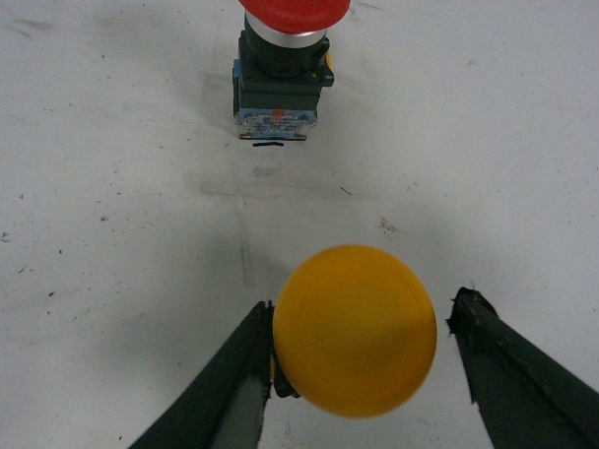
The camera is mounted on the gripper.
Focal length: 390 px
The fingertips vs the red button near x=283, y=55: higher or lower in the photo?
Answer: lower
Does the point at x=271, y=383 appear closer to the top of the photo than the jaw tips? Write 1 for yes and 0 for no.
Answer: 0
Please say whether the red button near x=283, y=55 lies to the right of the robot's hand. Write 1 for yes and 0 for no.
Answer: 0
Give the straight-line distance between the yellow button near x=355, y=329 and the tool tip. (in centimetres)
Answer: 1.5
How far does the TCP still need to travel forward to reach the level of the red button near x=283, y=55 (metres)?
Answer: 0.072
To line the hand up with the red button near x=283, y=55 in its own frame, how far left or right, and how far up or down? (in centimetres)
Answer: 1.9 left, 5.0 up
